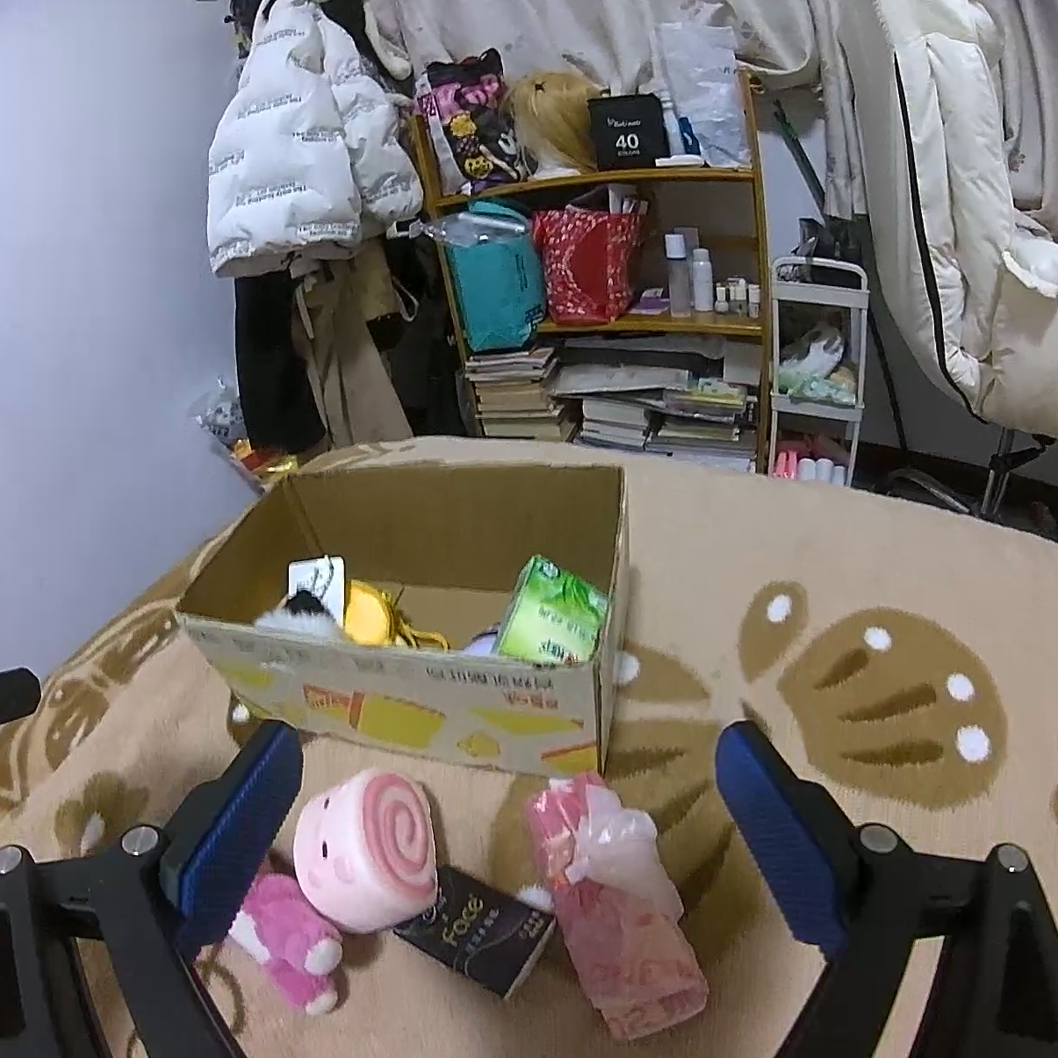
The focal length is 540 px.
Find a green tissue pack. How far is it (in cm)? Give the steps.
Location: (551, 622)
Edges: (510, 602), (603, 633)
Span in pixels = √((603 − 510)² + (633 − 602)²) = 98 px
Physical span ≈ 5.1 cm
Depth = focal length × physical span ÷ span in pixels = 540 × 5.1 ÷ 98 = 28.1 cm
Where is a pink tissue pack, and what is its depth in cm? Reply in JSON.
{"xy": [617, 907], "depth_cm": 20.5}
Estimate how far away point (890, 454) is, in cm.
111.1
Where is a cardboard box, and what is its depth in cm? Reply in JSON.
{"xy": [424, 705], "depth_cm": 25.7}
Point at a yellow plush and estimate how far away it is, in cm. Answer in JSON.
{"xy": [371, 613], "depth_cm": 34.4}
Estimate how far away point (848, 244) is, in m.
0.70
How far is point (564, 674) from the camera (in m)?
0.21
